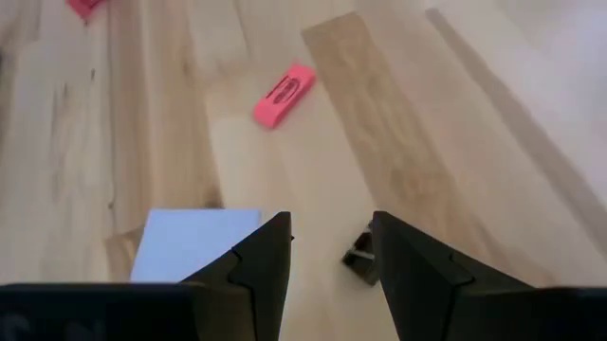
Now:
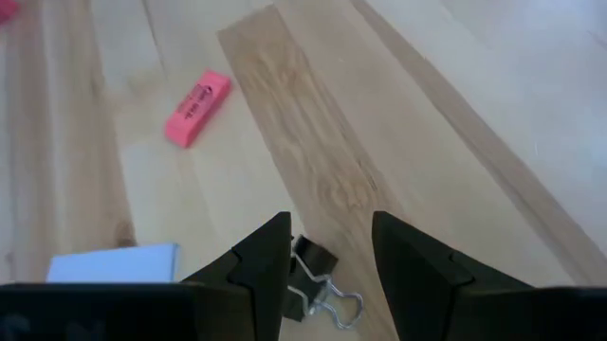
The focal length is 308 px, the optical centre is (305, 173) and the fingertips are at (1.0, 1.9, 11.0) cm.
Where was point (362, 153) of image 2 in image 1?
[434, 154]
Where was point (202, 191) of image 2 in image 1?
[285, 168]
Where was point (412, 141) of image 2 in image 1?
[479, 148]
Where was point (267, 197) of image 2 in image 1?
[344, 180]
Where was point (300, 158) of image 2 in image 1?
[376, 150]
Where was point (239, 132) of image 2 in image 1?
[321, 121]
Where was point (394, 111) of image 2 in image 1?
[465, 120]
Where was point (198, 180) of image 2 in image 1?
[282, 158]
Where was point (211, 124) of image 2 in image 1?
[294, 111]
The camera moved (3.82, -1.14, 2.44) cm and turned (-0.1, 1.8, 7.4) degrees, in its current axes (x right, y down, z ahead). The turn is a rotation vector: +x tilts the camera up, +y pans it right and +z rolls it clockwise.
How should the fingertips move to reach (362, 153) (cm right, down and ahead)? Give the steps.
Match in image 1: (434, 154)
Lens distortion: small
With the camera's turn undone = (434, 154) rotated by (0.1, -1.8, -7.4) degrees = (419, 138)
Parallax in x = 419 - 362 = 57 px
Pixels from centre = 419 - 305 = 114 px
Depth = (focal length * move right - pixels from centre * move ahead) / parallax = (308 * 3.82 - 114 * 2.44) / 57 = (1176.56 - 278.16) / 57 = 898.4 / 57 = 15.8 cm
Right of the camera = (x - centre x) * depth / focal length = (362 - 305) * 15.8 / 308 = 2.9 cm
Down from the camera = (y - centre y) * depth / focal length = (153 - 173) * 15.8 / 308 = -1.0 cm
From the fingertips = (right, down, depth) - fingertips = (2.9, -1.0, 15.8) - (1.0, 1.9, 11.0) = (1.9, -2.9, 4.8) cm
Would closing now pinch that exact spot? no
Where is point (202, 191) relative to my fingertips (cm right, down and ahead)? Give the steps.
Match in image 1: (285, 168)
Lens distortion: small
With the camera's turn undone = (285, 168) rotated by (0.1, -1.8, -7.4) degrees = (275, 171)
Parallax in x = 275 - 202 = 73 px
Pixels from centre = 275 - 305 = -30 px
Depth = (focal length * move right - pixels from centre * move ahead) / parallax = (308 * 3.82 - (-30) * 2.44) / 73 = (1176.56 - (-73.2)) / 73 = 1249.76 / 73 = 17.1 cm
Right of the camera = (x - centre x) * depth / focal length = (202 - 305) * 17.1 / 308 = -5.7 cm
Down from the camera = (y - centre y) * depth / focal length = (191 - 173) * 17.1 / 308 = 1.0 cm
From the fingertips = (right, down, depth) - fingertips = (-5.7, 1.0, 17.1) - (1.0, 1.9, 11.0) = (-6.7, -0.9, 6.1) cm
Would closing now pinch that exact spot? no
